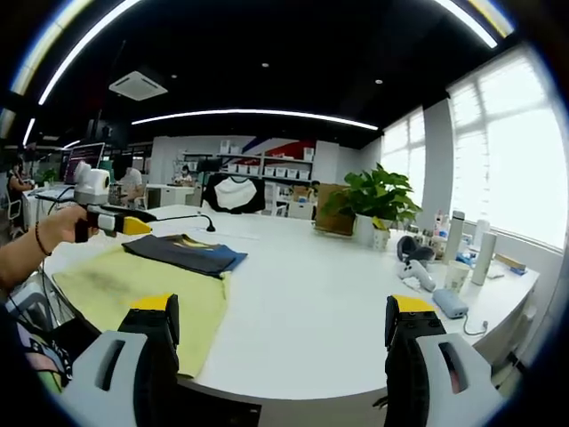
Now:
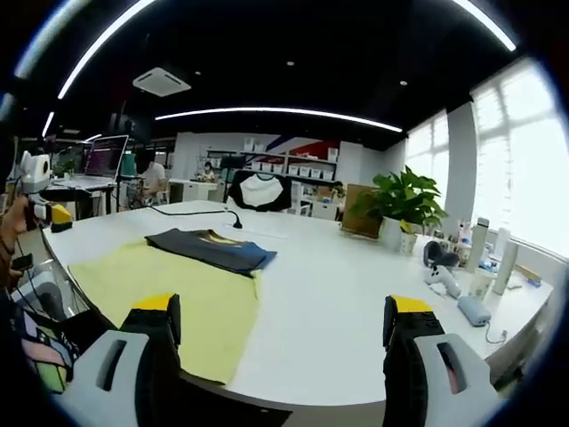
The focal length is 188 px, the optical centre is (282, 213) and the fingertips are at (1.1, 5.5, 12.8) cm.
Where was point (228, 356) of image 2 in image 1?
[196, 352]
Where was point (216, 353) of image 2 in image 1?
[187, 349]
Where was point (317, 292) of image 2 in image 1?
[286, 290]
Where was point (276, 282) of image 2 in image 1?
[245, 282]
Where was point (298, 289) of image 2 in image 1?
[266, 288]
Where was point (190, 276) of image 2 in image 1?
[164, 280]
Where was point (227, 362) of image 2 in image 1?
[195, 358]
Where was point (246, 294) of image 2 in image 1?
[215, 294]
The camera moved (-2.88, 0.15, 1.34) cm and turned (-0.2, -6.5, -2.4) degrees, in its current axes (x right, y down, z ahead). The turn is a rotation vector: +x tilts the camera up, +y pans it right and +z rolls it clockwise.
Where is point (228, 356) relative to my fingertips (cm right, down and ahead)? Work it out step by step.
Same point in image 1: (196, 352)
Lens distortion: too large to triangulate
Depth: about 15.8 cm
Right of the camera: about -6.0 cm
Down from the camera: about 16.0 cm
Offset = (right, down, depth) - fingertips = (-6.0, 16.0, 15.8) - (1.1, 5.5, 12.8) = (-7.1, 10.5, 3.0) cm
Between the fingers? no
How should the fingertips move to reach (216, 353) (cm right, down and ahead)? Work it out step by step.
Same point in image 1: (187, 349)
Lens distortion: too large to triangulate
Depth: about 15.8 cm
Right of the camera: about -7.3 cm
Down from the camera: about 15.7 cm
Offset = (right, down, depth) - fingertips = (-7.3, 15.7, 15.8) - (1.1, 5.5, 12.8) = (-8.4, 10.2, 3.0) cm
Between the fingers? no
